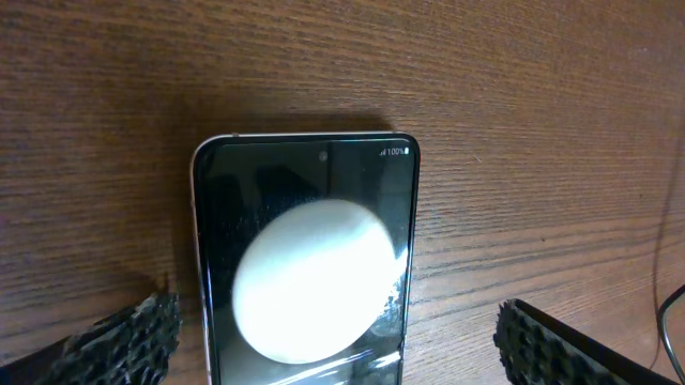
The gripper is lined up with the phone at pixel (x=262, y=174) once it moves 2.0 centimeters left and 3.6 centimeters up.
